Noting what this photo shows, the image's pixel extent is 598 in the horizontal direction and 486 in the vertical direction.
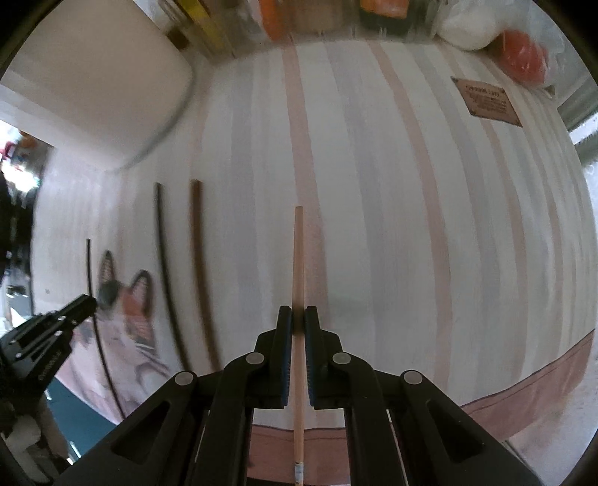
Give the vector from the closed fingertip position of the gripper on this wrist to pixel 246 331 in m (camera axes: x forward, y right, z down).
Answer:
(0.018, -0.036, 0.015)

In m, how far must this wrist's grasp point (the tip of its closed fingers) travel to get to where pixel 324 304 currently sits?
0.017

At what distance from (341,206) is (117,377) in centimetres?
28.9

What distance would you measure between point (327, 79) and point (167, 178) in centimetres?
15.1

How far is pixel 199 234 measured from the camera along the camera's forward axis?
15.5cm

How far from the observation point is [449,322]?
11.9 centimetres

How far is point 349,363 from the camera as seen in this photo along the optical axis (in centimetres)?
7.3

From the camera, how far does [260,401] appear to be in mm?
63

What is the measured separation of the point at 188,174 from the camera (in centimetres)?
15.9

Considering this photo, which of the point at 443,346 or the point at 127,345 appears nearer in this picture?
the point at 443,346

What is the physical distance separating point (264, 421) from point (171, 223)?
0.173 m

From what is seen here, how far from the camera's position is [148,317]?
0.162m

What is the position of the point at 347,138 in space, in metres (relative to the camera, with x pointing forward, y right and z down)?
(0.136, 0.032, -0.076)

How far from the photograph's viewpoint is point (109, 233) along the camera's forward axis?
0.175 metres

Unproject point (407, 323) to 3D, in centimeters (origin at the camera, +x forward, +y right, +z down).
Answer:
(12.5, 6.6, 4.2)

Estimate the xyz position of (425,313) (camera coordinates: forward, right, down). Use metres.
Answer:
(0.123, 0.077, 0.036)

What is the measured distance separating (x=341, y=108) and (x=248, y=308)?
0.151 meters

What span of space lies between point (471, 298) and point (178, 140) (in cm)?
25.3

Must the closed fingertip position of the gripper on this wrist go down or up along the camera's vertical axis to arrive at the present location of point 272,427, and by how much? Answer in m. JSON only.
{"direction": "down", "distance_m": 0.101}

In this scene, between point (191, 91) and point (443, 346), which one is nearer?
point (443, 346)

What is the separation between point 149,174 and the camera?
6.54 inches

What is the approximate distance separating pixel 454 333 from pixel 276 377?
0.118 metres

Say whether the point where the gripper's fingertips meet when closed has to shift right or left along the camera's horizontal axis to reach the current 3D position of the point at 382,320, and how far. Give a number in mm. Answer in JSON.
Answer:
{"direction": "right", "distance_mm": 49}

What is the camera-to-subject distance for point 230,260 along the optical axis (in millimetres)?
150
